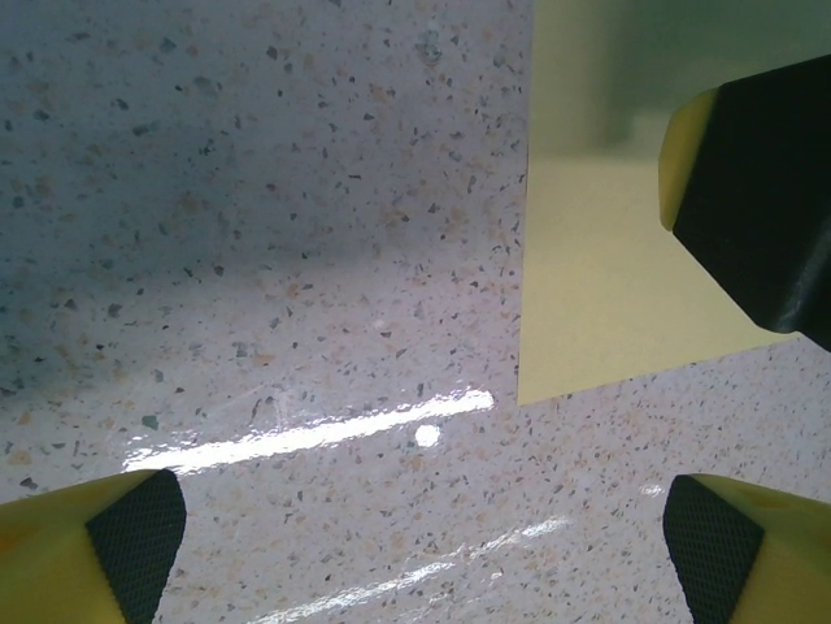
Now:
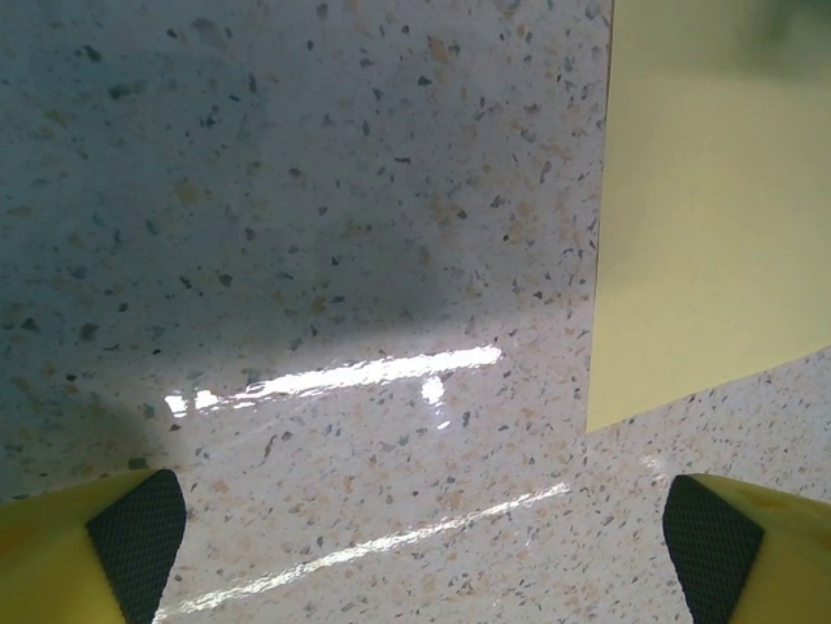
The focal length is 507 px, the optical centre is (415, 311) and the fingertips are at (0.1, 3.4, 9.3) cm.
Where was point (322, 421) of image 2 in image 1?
[299, 388]
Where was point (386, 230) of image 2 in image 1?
[344, 231]
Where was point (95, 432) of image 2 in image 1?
[117, 392]
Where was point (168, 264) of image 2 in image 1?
[175, 258]
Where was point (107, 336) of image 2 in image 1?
[127, 314]
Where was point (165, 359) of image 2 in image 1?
[172, 333]
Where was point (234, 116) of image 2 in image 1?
[224, 146]
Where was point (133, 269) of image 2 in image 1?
[148, 262]
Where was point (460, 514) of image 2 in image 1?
[421, 476]
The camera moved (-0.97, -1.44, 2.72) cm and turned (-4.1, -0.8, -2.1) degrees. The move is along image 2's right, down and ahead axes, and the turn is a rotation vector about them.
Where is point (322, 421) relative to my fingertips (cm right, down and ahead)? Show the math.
In image 1: (299, 388)
Lens distortion: small
Without the rotation = (299, 388) rotated by (4.1, 0.8, 2.1) degrees = (305, 347)
Parallax in y = 347 − 421 = -74 px
Pixels from centre = 347 − 311 = 36 px
Depth = (focal length × move down − pixels from centre × move ahead) ÷ parallax = (507 × (-1.44) − 36 × 2.72) ÷ (-74) = (-730.08 − 97.92) ÷ (-74) = -828 ÷ (-74) = 11.2 cm
Right of the camera = (x − centre x) × depth ÷ focal length = (322 − 415) × 11.2 ÷ 507 = -2.1 cm
Down from the camera = (y − centre y) × depth ÷ focal length = (421 − 311) × 11.2 ÷ 507 = 2.4 cm
Offset = (right, down, depth) − fingertips = (-2.1, 2.4, 11.2) − (0.1, 3.4, 9.3) = (-2.2, -1.0, 1.9) cm
Between the fingers? no
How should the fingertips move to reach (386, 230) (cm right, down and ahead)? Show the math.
In image 1: (344, 231)
Lens distortion: small
Without the rotation = (344, 231) rotated by (4.1, 0.8, 2.1) degrees = (354, 191)
Parallax in y = 191 − 230 = -39 px
Pixels from centre = 191 − 311 = -120 px
Depth = (focal length × move down − pixels from centre × move ahead) ÷ parallax = (507 × (-1.44) − (-120) × 2.72) ÷ (-39) = (-730.08 − (-326.4)) ÷ (-39) = -403.68 ÷ (-39) = 10.4 cm
Right of the camera = (x − centre x) × depth ÷ focal length = (386 − 415) × 10.4 ÷ 507 = -0.6 cm
Down from the camera = (y − centre y) × depth ÷ focal length = (230 − 311) × 10.4 ÷ 507 = -1.7 cm
Offset = (right, down, depth) − fingertips = (-0.6, -1.7, 10.4) − (0.1, 3.4, 9.3) = (-0.7, -5.1, 1.1) cm
Between the fingers? no
